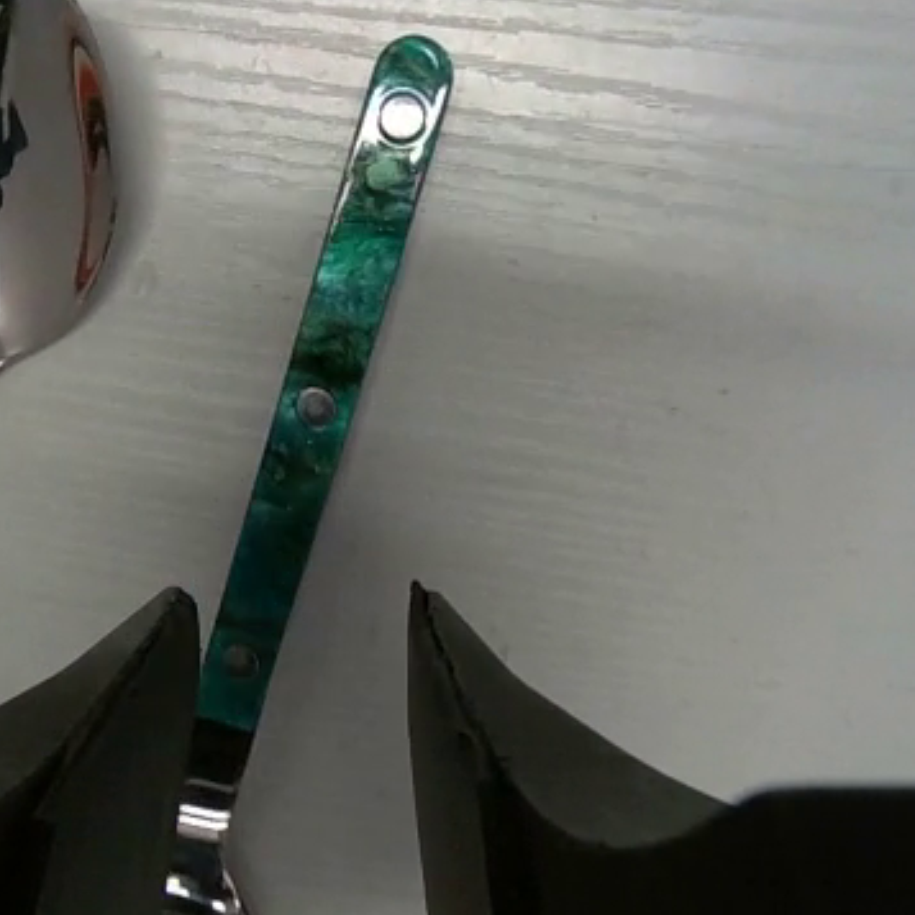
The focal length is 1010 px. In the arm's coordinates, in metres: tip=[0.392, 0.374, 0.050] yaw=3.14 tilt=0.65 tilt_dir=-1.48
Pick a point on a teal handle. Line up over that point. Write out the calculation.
Teal handle: pixel (398, 131)
Spot straight below the gripper: (321, 557)
Gap right in the picture ~ 0.013 m
Gap up in the picture ~ 0.070 m
Picture right, in the arm's axes = (cos(yaw), sin(yaw)) = (cos(3.14), sin(3.14)) = (-1.000, 0.002)
Picture up, in the arm's axes = (-sin(yaw), cos(yaw)) = (-0.002, -1.000)
Move = gap right * picture right + gap up * picture up = 0.013 * (-1.000, 0.002) + 0.070 * (-0.002, -1.000) = (-0.013, -0.070) m
Target = tip + move = (0.392, 0.374) + (-0.013, -0.070) = (0.379, 0.304) m
Length of the move = sqrt((-0.013)**2 + (-0.070)**2) = 0.071 m
Already lined up (within 0.02 m)? 0.071 >= 0.02, so no
